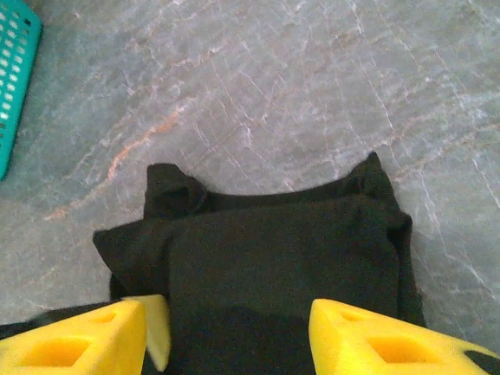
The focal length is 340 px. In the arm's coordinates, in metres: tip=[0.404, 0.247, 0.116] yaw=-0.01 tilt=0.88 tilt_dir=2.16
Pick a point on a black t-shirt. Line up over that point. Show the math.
Black t-shirt: pixel (284, 252)
Spot straight below the gripper: (317, 297)
Error right in the picture ≈ -0.013 m
Error up in the picture ≈ 0.021 m
Picture right, in the arm's axes = (cos(yaw), sin(yaw)) = (cos(-0.01), sin(-0.01)) = (1.000, -0.010)
Picture up, in the arm's axes = (-sin(yaw), cos(yaw)) = (0.010, 1.000)
Move = error right * picture right + error up * picture up = -0.013 * (1.000, -0.010) + 0.021 * (0.010, 1.000) = (-0.013, 0.021) m
Goal = tip + move = (0.404, 0.247) + (-0.013, 0.021) = (0.391, 0.268) m
Length of the move = sqrt((-0.013)^2 + 0.021^2) = 0.025 m
Lined up before moving (within 0.02 m)? 0.025 >= 0.02, so no
